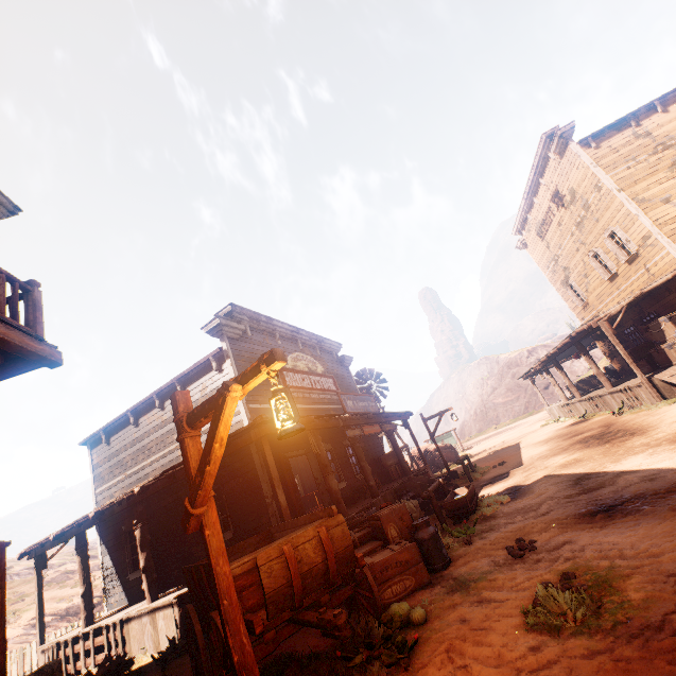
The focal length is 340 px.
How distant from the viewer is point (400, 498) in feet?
38.9

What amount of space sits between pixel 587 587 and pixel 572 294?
74.4 feet

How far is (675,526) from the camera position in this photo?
13.0ft

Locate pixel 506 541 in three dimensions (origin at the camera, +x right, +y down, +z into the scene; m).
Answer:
(2.82, 3.42, 5.68)

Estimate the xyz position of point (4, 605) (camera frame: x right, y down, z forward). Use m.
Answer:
(-3.23, 2.60, 3.29)

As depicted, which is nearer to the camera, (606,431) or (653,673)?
(653,673)

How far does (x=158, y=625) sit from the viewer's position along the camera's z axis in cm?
820

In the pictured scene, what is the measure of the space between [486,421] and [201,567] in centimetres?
5890

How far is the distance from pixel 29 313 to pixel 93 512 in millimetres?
7441

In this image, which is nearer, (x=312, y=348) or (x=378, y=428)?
(x=378, y=428)

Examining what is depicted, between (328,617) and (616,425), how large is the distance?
43.4ft

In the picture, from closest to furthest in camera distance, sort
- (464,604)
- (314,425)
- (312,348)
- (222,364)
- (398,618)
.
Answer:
(398,618), (464,604), (314,425), (222,364), (312,348)

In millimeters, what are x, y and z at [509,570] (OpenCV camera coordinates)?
(2339, 3176, 4627)

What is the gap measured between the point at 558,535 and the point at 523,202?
21.7 m

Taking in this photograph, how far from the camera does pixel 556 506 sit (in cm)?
636

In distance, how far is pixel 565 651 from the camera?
2.81 meters

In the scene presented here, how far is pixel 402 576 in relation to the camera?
5.30 metres

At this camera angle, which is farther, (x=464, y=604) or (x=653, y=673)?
(x=464, y=604)

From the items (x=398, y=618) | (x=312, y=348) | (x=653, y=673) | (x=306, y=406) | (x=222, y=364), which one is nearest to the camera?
(x=653, y=673)

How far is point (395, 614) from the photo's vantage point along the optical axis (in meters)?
3.82

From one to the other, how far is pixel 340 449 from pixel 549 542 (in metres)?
10.1

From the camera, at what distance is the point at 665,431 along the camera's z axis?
8377mm

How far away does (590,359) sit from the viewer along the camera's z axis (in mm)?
15718
